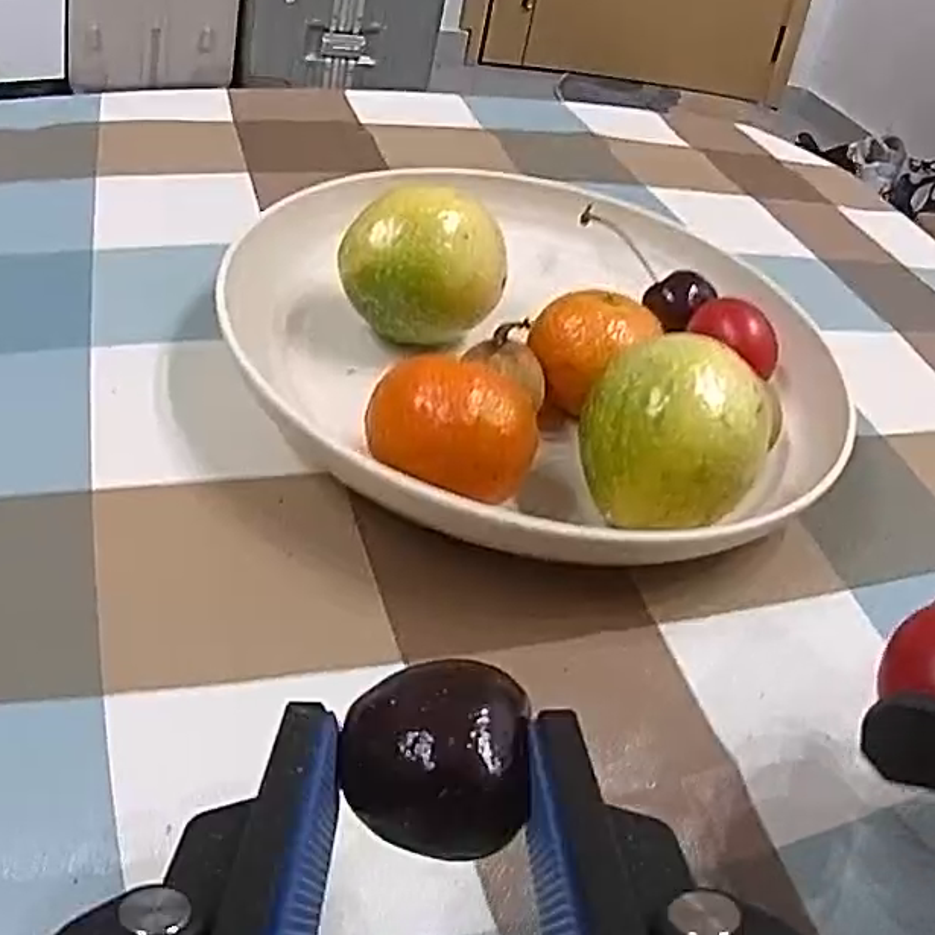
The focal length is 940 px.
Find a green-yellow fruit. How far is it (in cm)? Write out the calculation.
Location: (424, 250)
Endpoints: (362, 317), (486, 209)
Size in the image = √((486 - 362)² + (317 - 209)²) = 164 px
Actual size ≈ 6.2 cm
Distance = focal length · actual size / size in the image = 940 · 6.2 / 164 = 35.5 cm
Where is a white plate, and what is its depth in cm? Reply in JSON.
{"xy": [289, 324], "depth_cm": 36.6}
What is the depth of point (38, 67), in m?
1.709
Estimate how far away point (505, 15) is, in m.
2.421
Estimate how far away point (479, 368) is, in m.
0.282
